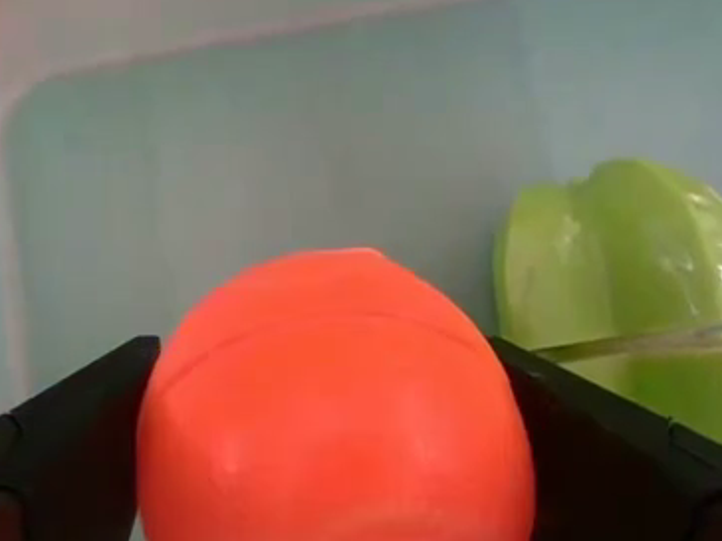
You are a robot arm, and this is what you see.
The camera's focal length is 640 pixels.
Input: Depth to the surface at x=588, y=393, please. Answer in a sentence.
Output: The surface at x=588, y=393 is at a depth of 0.088 m.
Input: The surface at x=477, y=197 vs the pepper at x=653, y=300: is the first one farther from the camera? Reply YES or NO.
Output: YES
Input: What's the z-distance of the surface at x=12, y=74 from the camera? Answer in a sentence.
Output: The range from the camera to the surface at x=12, y=74 is 0.142 m.
